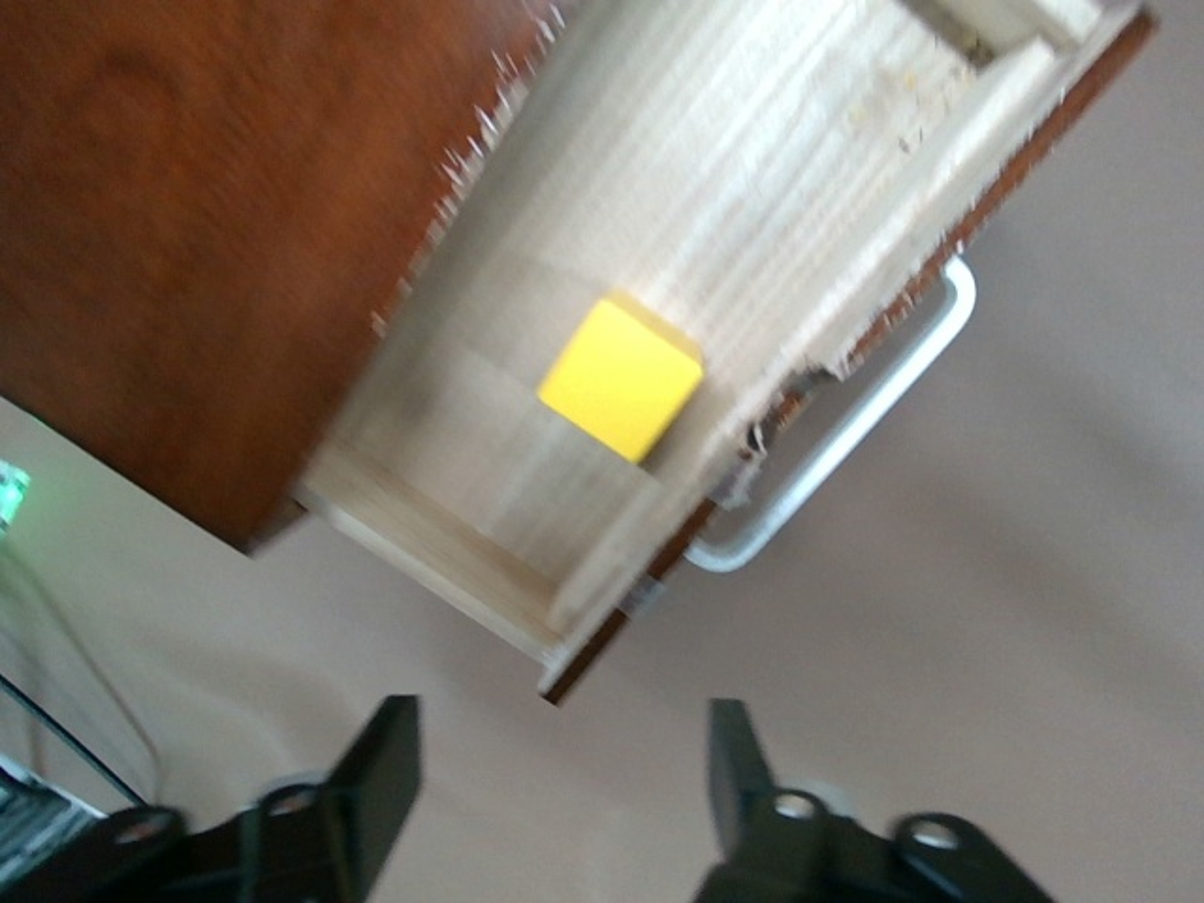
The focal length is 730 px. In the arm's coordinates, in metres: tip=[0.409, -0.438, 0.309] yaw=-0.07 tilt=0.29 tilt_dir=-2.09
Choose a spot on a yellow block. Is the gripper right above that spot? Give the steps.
Yellow block: pixel (625, 375)
Spot straight below the gripper: (655, 386)
Error right in the picture ≈ -0.001 m
Error up in the picture ≈ 0.047 m
Picture right, in the arm's axes = (cos(yaw), sin(yaw)) = (cos(-0.07), sin(-0.07)) = (0.998, -0.070)
Picture up, in the arm's axes = (-sin(yaw), cos(yaw)) = (0.070, 0.998)
Move = error right · picture right + error up · picture up = -0.001 · (0.998, -0.070) + 0.047 · (0.070, 0.998) = (0.002, 0.047) m
New position = tip + move = (0.409, -0.438) + (0.002, 0.047) = (0.411, -0.391) m
Length of the move = √(0.002² + 0.047²) = 0.047 m
Lined up (within 0.02 m)? 0.047 ≥ 0.02, so no
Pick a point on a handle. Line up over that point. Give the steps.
Handle: pixel (728, 555)
Spot straight below the gripper: (655, 386)
Error right in the picture ≈ 0.043 m
Error up in the picture ≈ -0.042 m
Picture right, in the arm's axes = (cos(yaw), sin(yaw)) = (cos(-0.07), sin(-0.07)) = (0.998, -0.070)
Picture up, in the arm's axes = (-sin(yaw), cos(yaw)) = (0.070, 0.998)
Move = error right · picture right + error up · picture up = 0.043 · (0.998, -0.070) + (-0.042) · (0.070, 0.998) = (0.040, -0.045) m
New position = tip + move = (0.409, -0.438) + (0.040, -0.045) = (0.449, -0.483) m
Length of the move = √(0.040² + (-0.045)²) = 0.060 m
Lined up before the move (within 0.02 m)? 0.060 ≥ 0.02, so no
